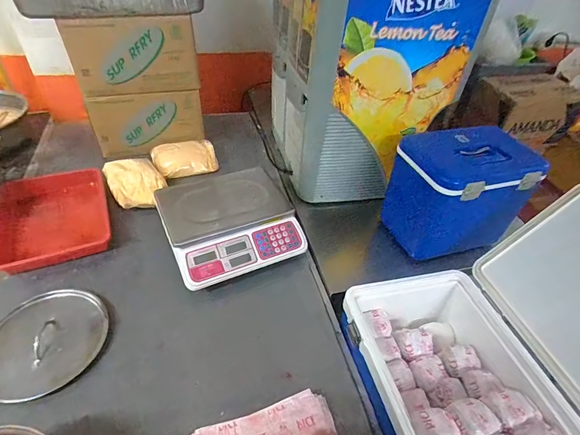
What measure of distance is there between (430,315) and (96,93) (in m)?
1.149

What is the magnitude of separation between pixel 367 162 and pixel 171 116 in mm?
669

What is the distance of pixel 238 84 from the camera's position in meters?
1.484

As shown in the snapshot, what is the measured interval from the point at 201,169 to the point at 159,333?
23.97 inches

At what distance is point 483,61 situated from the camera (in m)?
1.506

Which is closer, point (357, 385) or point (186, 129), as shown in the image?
point (357, 385)

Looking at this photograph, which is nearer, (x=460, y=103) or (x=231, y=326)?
(x=231, y=326)

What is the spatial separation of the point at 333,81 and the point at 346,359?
636mm

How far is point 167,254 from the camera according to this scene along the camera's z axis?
0.911 metres

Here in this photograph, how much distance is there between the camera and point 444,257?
3.568ft

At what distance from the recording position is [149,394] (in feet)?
2.304

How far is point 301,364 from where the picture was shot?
77.1cm

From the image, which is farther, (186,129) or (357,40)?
(186,129)

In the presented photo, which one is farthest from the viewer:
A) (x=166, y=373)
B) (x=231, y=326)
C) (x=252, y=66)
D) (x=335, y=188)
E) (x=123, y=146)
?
(x=252, y=66)

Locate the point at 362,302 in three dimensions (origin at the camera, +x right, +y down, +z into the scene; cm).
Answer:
(20.2, 23.9, 100.0)

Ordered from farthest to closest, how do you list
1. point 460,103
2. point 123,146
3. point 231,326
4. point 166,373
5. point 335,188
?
point 460,103
point 123,146
point 335,188
point 231,326
point 166,373

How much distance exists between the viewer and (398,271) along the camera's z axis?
1.200 m

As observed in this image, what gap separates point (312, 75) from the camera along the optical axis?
87.6cm

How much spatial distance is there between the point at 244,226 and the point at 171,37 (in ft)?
2.019

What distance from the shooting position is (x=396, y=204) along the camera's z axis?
1.069m

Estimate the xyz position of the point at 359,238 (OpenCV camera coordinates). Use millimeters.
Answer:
(233, 72, 1207)

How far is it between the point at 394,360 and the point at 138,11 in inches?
43.30

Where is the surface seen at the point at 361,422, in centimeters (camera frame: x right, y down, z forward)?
(13.8, 39.5, 68.9)
